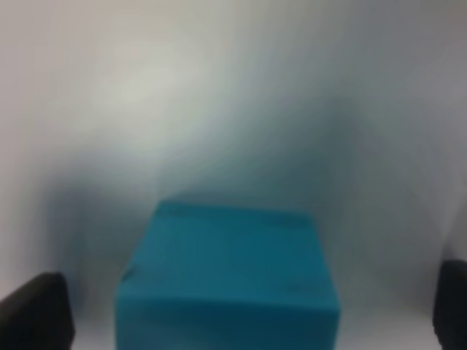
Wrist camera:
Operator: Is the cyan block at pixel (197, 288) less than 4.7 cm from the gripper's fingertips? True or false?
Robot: True.
